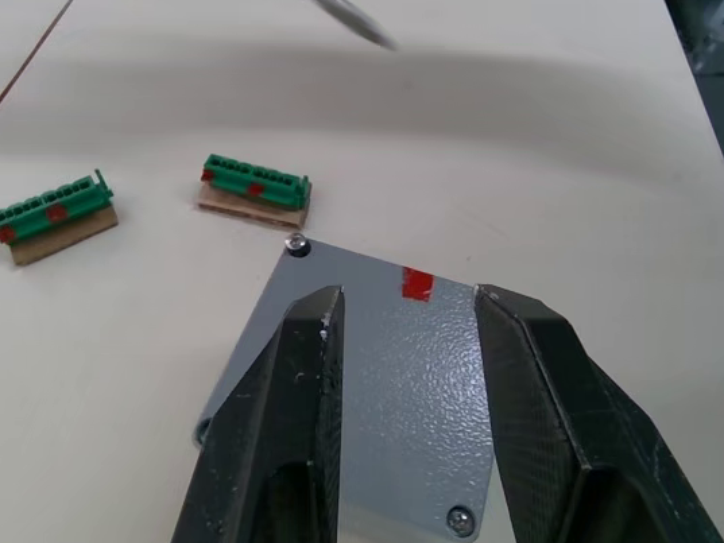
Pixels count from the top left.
Of pixel <305, 427> and pixel <101, 224>, the one sitting further away is pixel <101, 224>.
Pixel <632, 423> sits 64 millimetres from the camera.
Straight-line distance, pixel <27, 89> to pixel <508, 276>: 273 millimetres.
